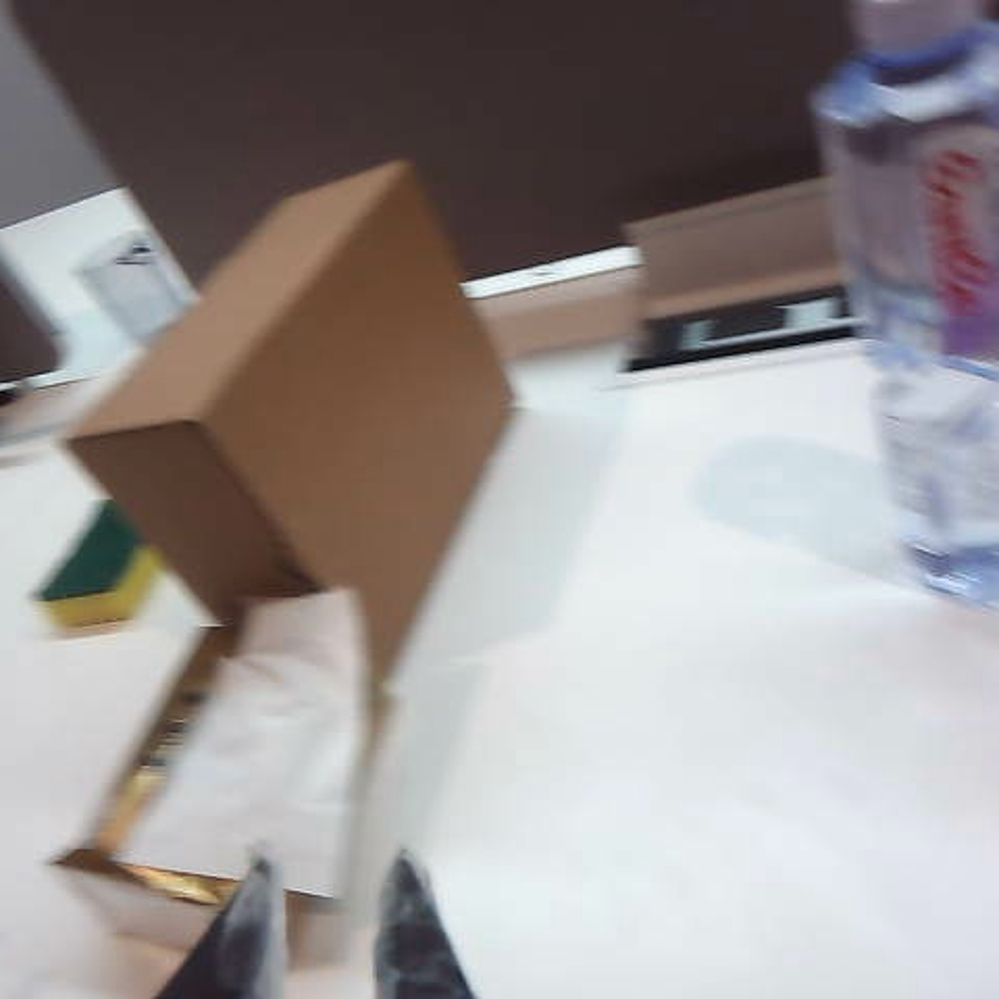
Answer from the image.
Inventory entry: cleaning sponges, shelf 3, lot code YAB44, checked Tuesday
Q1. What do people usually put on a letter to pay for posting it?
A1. A postage stamp

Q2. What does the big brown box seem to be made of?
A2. Cardboard

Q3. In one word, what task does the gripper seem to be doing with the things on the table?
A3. Unpacking

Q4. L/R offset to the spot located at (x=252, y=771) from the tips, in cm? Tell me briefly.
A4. Roughly 6.8 cm left for the spot located at (x=252, y=771).

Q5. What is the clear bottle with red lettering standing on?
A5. A white tabletop

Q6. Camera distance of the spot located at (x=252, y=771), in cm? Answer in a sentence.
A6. The camera is 39.0 cm from the spot located at (x=252, y=771).

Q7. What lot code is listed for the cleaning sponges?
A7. YAB44

